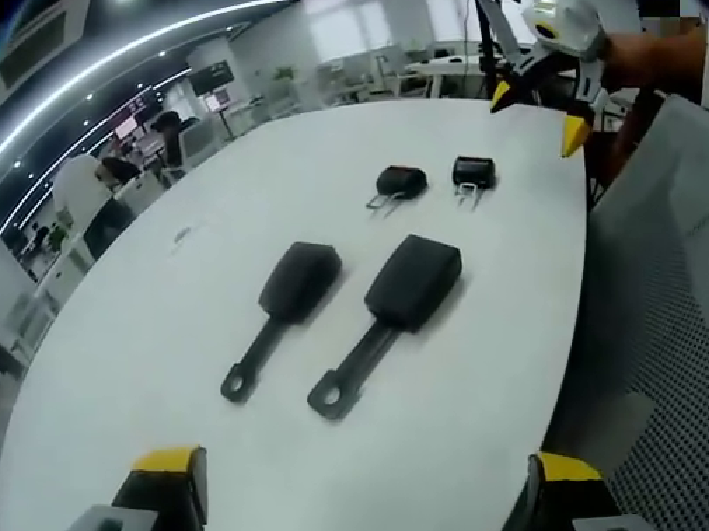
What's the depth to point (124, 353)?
~11 inches.
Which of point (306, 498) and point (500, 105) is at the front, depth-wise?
Point (306, 498).
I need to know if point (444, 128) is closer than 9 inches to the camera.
No.
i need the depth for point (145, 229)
~23 inches.
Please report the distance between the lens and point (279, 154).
~24 inches.
